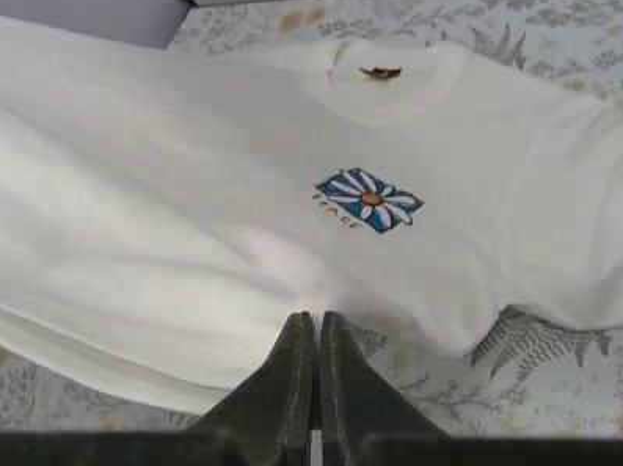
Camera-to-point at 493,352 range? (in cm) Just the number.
48.0
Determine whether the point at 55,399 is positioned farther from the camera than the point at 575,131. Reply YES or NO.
YES
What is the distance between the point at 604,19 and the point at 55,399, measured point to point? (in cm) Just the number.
70.8
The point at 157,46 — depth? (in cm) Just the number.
103.3
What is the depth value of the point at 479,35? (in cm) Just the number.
65.3
